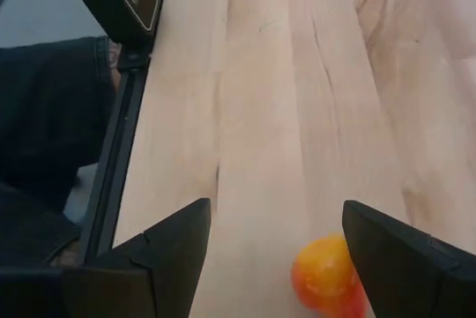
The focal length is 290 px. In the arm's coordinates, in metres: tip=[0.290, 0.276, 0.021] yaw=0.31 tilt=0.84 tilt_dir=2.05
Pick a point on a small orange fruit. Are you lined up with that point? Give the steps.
Small orange fruit: at (325, 270)
Spot straight below the gripper: (290, 230)
Error right in the image ≈ 0.014 m
Error up in the image ≈ -0.021 m
Image right, in the arm's axes = (cos(yaw), sin(yaw)) = (cos(0.31), sin(0.31)) = (0.952, 0.305)
Image up, in the arm's axes = (-sin(yaw), cos(yaw)) = (-0.305, 0.952)
Move = error right * image right + error up * image up = 0.014 * (0.952, 0.305) + (-0.021) * (-0.305, 0.952) = (0.020, -0.016) m
New position = tip + move = (0.290, 0.276) + (0.020, -0.016) = (0.310, 0.260) m
Length of the move = sqrt(0.020^2 + (-0.016)^2) = 0.026 m
Lined up (within 0.02 m)? 0.026 >= 0.02, so no
